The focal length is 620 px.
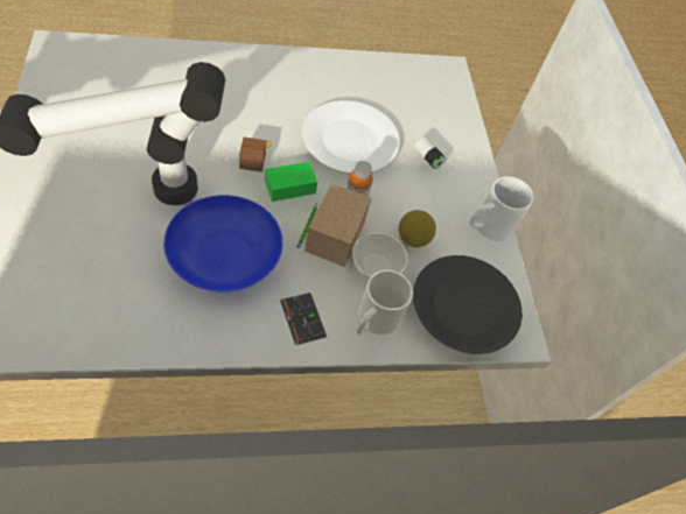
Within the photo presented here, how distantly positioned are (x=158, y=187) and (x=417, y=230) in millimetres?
452

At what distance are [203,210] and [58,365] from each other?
1.097 feet

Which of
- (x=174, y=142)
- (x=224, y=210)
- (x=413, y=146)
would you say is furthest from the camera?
(x=413, y=146)

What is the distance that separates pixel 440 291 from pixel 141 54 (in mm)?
794

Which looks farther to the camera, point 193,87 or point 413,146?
point 413,146

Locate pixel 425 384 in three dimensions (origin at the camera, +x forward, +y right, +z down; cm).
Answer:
(183.4, 24.4, 37.7)

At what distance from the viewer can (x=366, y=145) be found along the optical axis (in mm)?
1227

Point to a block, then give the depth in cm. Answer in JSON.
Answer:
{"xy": [291, 181], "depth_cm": 111.1}

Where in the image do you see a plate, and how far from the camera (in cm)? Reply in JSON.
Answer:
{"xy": [467, 304], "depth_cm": 105.6}

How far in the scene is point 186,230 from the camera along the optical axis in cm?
104.3

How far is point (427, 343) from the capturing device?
101.0cm

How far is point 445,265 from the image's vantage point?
1078 millimetres

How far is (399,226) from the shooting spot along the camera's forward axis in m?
1.085

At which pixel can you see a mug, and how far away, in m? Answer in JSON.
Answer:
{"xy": [501, 216], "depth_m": 1.087}

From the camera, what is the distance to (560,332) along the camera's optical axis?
1.394 m

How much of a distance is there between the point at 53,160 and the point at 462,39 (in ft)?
7.000

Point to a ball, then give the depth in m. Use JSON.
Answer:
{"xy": [417, 229], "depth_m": 1.060}

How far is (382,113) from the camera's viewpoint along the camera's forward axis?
4.151ft

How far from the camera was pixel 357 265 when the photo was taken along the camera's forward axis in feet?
3.383

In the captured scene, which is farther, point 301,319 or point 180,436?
point 301,319

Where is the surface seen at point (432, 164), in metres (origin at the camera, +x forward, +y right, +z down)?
(1.206, 0.175, -0.181)
